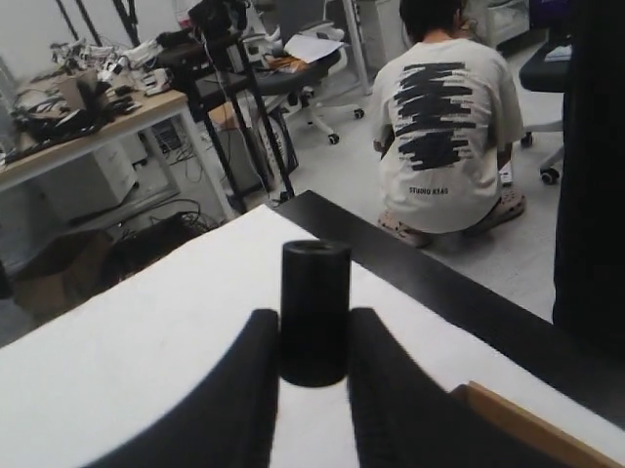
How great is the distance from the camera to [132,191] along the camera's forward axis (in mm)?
3108

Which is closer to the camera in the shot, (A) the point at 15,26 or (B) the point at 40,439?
(B) the point at 40,439

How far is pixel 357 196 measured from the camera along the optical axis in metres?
2.223

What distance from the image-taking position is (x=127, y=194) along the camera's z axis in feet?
10.116

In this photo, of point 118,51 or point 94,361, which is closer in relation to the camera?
point 94,361

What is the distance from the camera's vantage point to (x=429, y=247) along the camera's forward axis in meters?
1.783

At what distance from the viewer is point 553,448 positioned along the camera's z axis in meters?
0.308

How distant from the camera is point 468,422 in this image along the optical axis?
0.071 meters

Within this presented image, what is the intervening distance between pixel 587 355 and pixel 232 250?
0.458m

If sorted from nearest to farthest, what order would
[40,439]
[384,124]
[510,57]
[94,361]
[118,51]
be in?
[40,439], [94,361], [384,124], [118,51], [510,57]

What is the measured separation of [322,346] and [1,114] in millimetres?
2067

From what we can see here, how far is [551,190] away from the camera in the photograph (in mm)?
1891

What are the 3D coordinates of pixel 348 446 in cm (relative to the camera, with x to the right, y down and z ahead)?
(2.8, 18.7, 38.1)

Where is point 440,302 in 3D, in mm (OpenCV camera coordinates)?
(131, 94, 490)

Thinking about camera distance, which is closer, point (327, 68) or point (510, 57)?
point (327, 68)

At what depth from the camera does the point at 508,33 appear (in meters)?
3.073

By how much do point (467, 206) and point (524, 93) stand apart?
4.794ft

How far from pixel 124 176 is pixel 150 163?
1.491 ft

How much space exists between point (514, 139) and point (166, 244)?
1380 mm

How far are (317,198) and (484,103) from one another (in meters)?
0.930

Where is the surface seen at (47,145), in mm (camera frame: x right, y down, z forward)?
(-865, -213, 1566)

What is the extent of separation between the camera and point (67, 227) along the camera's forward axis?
2885 millimetres

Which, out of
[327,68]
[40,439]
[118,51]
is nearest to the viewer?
[40,439]
